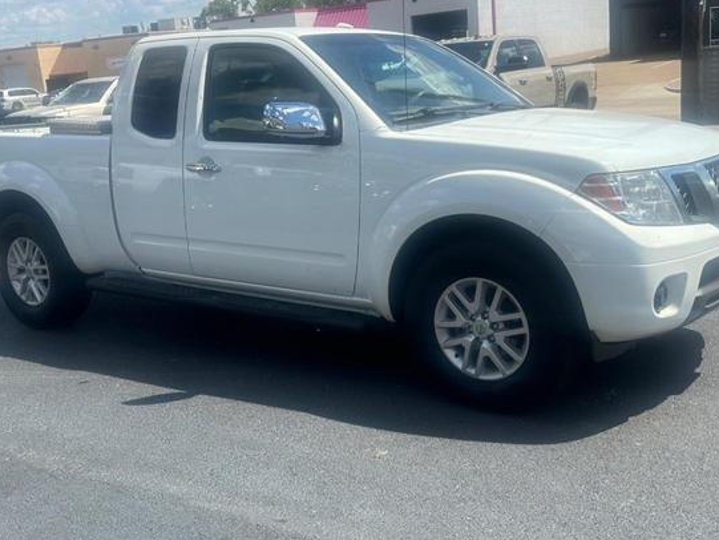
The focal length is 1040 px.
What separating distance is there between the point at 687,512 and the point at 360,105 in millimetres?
2613

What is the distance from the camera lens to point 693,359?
590 centimetres

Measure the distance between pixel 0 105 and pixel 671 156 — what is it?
23784mm

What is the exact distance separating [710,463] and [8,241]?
16.3ft

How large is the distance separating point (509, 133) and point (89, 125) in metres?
3.03

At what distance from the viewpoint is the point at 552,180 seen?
16.0 ft

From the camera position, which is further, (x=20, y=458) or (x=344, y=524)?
(x=20, y=458)

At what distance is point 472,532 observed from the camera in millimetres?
4091

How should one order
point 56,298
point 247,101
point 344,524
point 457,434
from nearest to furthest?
point 344,524, point 457,434, point 247,101, point 56,298

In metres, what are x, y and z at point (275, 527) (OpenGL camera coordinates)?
(-0.34, -1.04, -4.23)

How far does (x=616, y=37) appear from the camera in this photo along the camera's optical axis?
46.6 m

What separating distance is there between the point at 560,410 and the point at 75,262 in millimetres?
3452

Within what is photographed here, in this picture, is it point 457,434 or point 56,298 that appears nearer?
point 457,434

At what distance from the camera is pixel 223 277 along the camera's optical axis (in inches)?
243

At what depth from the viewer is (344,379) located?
602 centimetres

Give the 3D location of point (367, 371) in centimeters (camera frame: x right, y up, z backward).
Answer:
(5, -60, -614)

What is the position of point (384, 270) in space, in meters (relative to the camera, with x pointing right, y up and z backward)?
(0.13, 0.00, -5.41)

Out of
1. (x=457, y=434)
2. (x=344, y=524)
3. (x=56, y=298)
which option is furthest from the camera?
(x=56, y=298)

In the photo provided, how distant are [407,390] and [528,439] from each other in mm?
963

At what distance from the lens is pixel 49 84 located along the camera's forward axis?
63750 millimetres

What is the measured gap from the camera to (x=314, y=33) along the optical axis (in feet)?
19.8

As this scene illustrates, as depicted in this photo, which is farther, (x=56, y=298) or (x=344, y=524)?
(x=56, y=298)

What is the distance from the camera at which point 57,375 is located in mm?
6452
